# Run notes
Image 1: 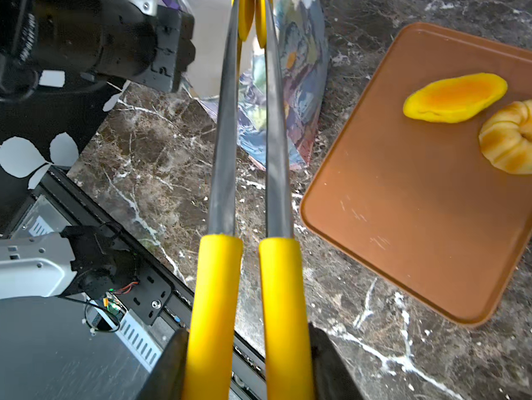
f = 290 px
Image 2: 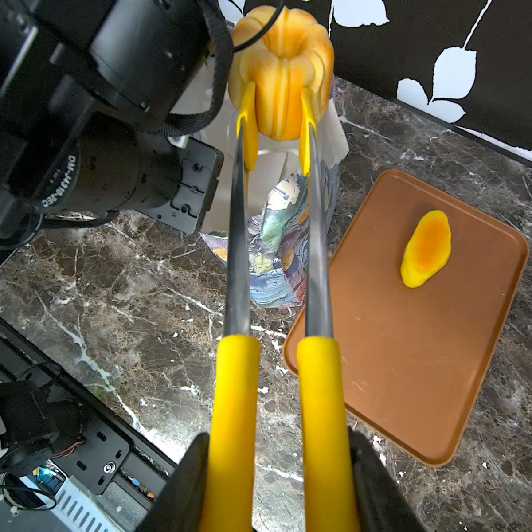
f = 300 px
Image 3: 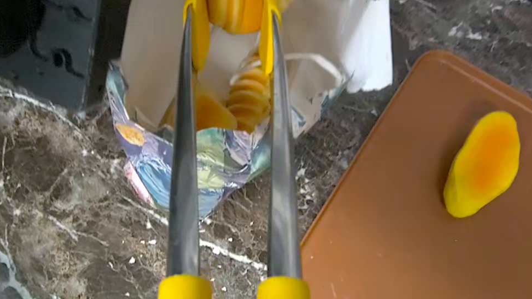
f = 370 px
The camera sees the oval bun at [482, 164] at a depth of 41 centimeters.
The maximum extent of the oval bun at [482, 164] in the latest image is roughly 12 centimeters.
